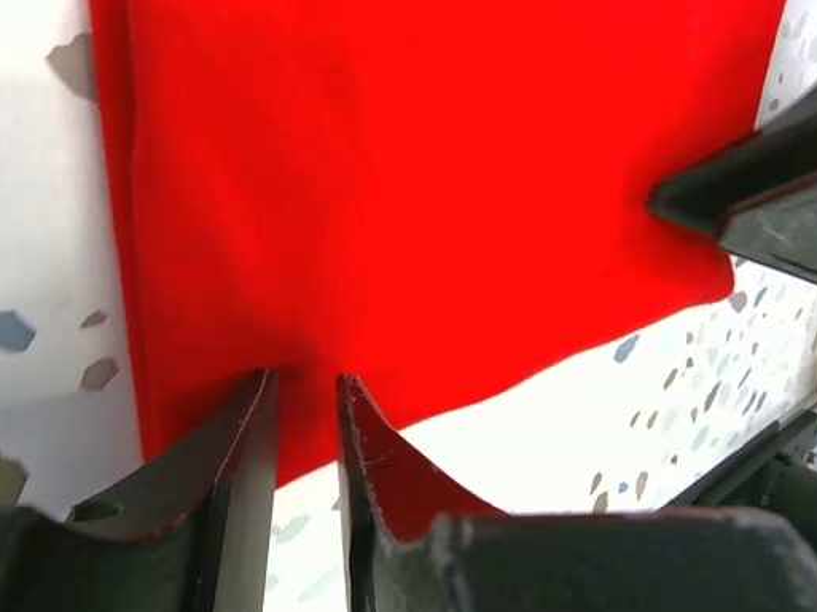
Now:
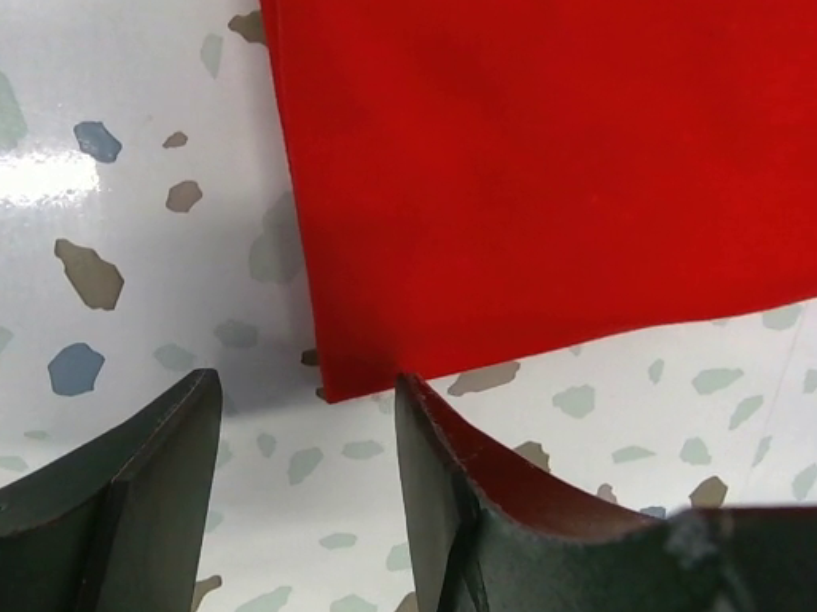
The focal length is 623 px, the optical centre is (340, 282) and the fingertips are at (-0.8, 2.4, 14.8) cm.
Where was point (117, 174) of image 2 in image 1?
[27, 362]
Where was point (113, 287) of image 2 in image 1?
[16, 486]
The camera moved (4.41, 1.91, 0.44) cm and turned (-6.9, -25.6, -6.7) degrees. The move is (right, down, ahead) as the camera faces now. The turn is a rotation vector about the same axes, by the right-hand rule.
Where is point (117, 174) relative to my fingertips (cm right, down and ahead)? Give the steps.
Same point in image 1: (27, 362)
Lens distortion: small
With the camera's turn undone = (27, 362) rotated by (6.9, 25.6, 6.7) degrees = (327, 263)
Parallax in x = 327 - 117 = 210 px
Pixels from centre = 327 - 340 = -13 px
Depth = (focal length × move right - pixels from centre × move ahead) / parallax = (623 × 4.41 - (-13) × 0.44) / 210 = (2747.43 - (-5.72)) / 210 = 2753.15 / 210 = 13.1 cm
Right of the camera = (x - centre x) × depth / focal length = (117 - 340) × 13.1 / 623 = -4.7 cm
Down from the camera = (y - centre y) × depth / focal length = (174 - 282) × 13.1 / 623 = -2.3 cm
Offset = (right, down, depth) - fingertips = (-4.7, -2.3, 13.1) - (-0.8, 2.4, 14.8) = (-3.9, -4.7, -1.7) cm
Is that point where the fingertips would close? no
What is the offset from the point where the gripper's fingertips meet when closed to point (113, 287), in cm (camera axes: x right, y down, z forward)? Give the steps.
Same point in image 1: (16, 486)
Lens distortion: small
With the camera's turn undone = (16, 486) rotated by (6.9, 25.6, 6.7) degrees = (309, 368)
Parallax in x = 309 - 113 = 196 px
Pixels from centre = 309 - 340 = -31 px
Depth = (focal length × move right - pixels from centre × move ahead) / parallax = (623 × 4.41 - (-31) × 0.44) / 196 = (2747.43 - (-13.64)) / 196 = 2761.07 / 196 = 14.1 cm
Right of the camera = (x - centre x) × depth / focal length = (113 - 340) × 14.1 / 623 = -5.1 cm
Down from the camera = (y - centre y) × depth / focal length = (287 - 282) × 14.1 / 623 = 0.1 cm
Offset = (right, down, depth) - fingertips = (-5.1, 0.1, 14.1) - (-0.8, 2.4, 14.8) = (-4.3, -2.3, -0.7) cm
Is that point where the fingertips would close? no
